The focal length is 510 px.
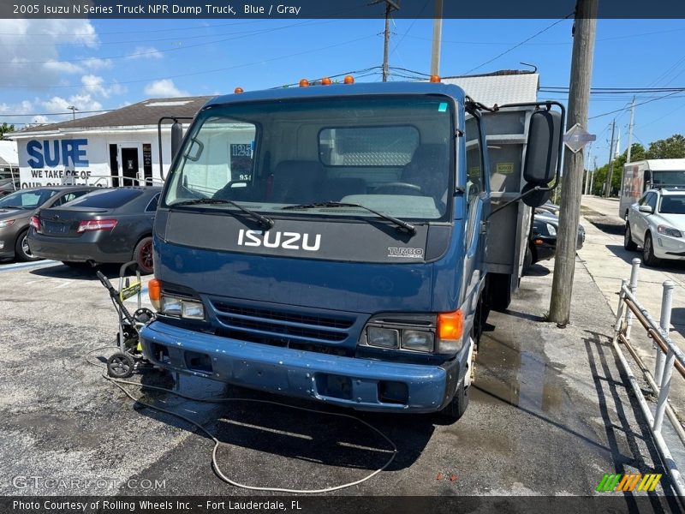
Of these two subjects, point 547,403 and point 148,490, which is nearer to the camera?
point 148,490

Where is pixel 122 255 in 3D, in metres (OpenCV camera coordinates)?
(-3.56, -0.02, 8.29)

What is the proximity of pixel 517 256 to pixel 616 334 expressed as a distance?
1.60 m

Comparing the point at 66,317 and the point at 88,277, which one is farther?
the point at 88,277

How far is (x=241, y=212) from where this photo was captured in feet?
10.6

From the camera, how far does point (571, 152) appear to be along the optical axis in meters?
6.27

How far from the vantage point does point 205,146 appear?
145 inches

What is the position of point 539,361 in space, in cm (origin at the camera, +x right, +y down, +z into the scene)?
(204, 109, 530)

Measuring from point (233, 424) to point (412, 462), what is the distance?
1324 mm

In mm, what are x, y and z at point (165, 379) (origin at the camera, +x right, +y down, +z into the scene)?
(-1554, 1080, 4492)

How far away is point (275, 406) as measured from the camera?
4023mm

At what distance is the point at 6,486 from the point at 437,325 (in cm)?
265

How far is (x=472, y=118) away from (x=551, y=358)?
295 cm

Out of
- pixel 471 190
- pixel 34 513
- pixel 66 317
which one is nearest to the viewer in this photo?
pixel 34 513

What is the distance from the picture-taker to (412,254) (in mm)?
2818

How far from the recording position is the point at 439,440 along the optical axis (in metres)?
3.62

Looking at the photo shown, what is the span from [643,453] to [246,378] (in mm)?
2767

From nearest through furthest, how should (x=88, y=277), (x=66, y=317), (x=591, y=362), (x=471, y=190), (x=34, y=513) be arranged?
1. (x=34, y=513)
2. (x=471, y=190)
3. (x=591, y=362)
4. (x=66, y=317)
5. (x=88, y=277)

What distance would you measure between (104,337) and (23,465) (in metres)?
2.45

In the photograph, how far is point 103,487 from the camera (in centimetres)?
298

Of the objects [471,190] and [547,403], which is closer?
[471,190]

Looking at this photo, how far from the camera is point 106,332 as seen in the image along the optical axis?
18.7 feet

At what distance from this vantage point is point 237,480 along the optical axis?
10.1 feet
